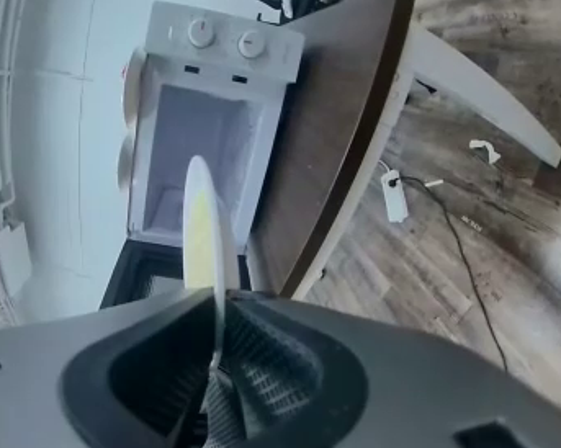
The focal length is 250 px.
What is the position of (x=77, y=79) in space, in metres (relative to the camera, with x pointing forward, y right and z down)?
(1.524, -1.862, -1.296)

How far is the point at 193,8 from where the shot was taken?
0.240 meters

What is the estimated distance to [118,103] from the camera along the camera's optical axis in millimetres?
1792

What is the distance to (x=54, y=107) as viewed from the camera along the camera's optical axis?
156.8cm

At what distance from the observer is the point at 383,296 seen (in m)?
1.129

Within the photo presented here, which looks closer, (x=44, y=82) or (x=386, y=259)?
(x=386, y=259)

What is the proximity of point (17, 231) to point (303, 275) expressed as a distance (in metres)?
3.372

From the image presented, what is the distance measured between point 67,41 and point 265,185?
256.2cm

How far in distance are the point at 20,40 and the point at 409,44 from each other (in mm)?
3076

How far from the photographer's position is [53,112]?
1585 mm

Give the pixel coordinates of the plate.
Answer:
(200,229)

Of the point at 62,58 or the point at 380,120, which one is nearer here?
the point at 380,120

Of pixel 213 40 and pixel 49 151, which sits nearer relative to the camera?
pixel 213 40

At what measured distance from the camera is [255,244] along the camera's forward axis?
1.584 ft

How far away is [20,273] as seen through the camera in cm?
208.9

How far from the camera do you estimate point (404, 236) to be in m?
1.054

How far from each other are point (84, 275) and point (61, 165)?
159.6 centimetres

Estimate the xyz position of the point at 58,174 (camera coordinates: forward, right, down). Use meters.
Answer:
(1.923, -2.344, -0.424)
